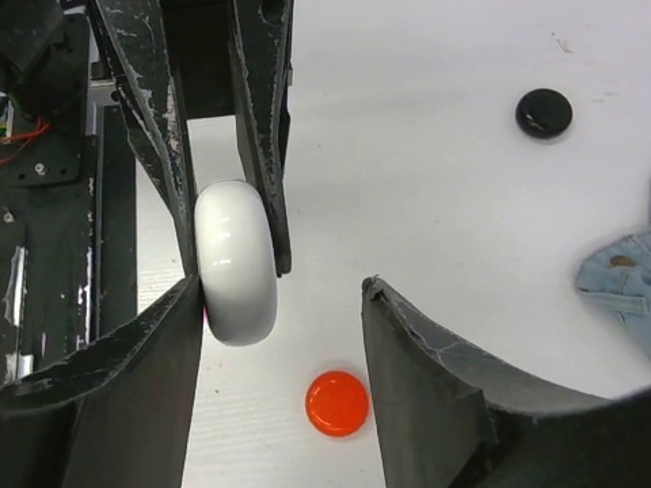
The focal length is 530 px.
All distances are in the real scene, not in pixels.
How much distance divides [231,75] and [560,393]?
0.531ft

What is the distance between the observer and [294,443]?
1.353ft

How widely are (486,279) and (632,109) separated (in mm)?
226

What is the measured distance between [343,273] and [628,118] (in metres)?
0.306

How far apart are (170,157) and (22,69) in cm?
33.6

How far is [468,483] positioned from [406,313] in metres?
0.051

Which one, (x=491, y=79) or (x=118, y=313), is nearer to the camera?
(x=118, y=313)

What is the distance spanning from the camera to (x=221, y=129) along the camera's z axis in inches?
19.77

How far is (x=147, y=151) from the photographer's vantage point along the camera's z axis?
18.9 centimetres

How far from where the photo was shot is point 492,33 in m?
0.537

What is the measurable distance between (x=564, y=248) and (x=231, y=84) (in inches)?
14.31

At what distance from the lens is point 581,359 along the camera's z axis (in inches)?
17.13

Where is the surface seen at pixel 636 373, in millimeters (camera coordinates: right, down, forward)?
(243, 101, 432)

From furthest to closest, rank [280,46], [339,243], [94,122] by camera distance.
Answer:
[94,122] > [339,243] > [280,46]

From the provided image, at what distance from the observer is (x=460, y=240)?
0.466 meters

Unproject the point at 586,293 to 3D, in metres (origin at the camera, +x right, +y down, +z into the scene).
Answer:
(0.205, 0.039, 0.432)

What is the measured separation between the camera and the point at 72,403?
0.062m

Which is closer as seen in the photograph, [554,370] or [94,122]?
[554,370]

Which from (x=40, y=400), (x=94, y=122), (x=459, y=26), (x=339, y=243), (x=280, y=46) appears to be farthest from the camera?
(x=459, y=26)

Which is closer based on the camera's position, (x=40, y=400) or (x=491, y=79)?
(x=40, y=400)

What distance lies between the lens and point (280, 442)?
1.354ft

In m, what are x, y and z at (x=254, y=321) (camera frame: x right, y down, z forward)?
(-0.020, 0.022, 0.150)

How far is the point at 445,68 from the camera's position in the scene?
52.3 centimetres
